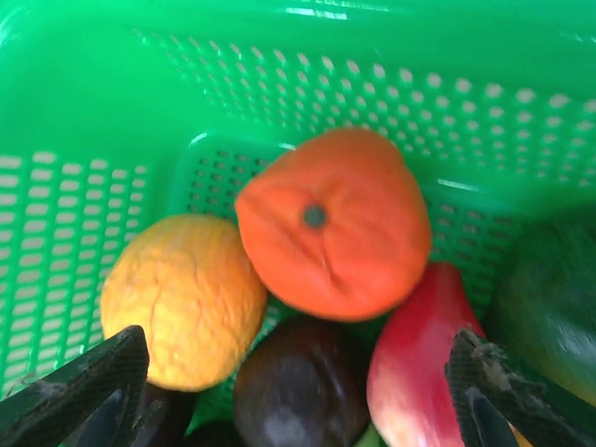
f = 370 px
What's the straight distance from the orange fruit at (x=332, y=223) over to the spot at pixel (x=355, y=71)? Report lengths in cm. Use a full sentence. In the real scene, the orange fruit at (x=332, y=223) and the spot at pixel (x=355, y=71) are separated by 4.5 cm, point to point.
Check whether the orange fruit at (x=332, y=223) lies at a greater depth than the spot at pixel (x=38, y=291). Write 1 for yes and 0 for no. 0
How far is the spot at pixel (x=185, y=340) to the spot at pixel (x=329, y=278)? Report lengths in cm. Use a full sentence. The distance from the spot at pixel (x=185, y=340) to the spot at pixel (x=329, y=278) is 6.2 cm.
